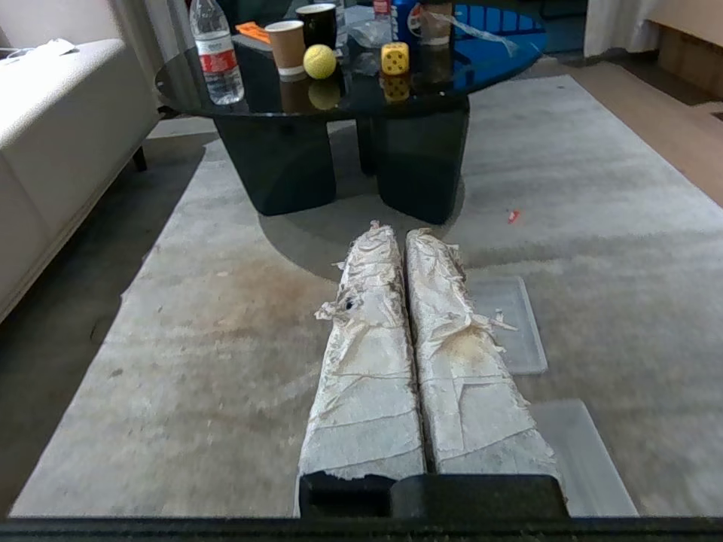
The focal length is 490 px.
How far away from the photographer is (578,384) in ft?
2.837

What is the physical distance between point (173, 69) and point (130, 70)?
468mm

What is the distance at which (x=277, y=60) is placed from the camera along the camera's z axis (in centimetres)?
103.6

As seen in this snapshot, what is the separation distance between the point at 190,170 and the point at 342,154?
1.820ft

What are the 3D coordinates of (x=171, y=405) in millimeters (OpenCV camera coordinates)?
(-364, 258, 924)

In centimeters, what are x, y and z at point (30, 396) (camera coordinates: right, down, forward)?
(-67.5, 25.6, 97.8)

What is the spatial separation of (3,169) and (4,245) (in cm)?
15.5

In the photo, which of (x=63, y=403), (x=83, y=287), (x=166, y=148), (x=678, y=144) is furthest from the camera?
(x=166, y=148)

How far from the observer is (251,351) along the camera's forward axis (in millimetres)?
1009

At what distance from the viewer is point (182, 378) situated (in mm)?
973

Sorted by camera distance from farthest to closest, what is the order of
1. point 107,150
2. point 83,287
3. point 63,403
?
1. point 107,150
2. point 83,287
3. point 63,403

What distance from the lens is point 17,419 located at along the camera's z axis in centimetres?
93.3

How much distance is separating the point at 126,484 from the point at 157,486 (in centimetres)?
5.5

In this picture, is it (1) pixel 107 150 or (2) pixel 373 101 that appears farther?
(1) pixel 107 150

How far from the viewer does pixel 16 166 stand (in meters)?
1.018

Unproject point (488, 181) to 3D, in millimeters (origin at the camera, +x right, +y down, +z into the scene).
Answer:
(379, -267, 1462)

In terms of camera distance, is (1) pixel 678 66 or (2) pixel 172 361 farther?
(1) pixel 678 66

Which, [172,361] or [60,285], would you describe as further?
[60,285]

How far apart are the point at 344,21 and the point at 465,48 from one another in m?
0.309

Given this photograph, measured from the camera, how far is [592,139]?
1.622m

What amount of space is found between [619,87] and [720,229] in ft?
3.348

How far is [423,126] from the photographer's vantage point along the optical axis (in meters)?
1.122

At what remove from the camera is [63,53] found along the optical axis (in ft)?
4.721
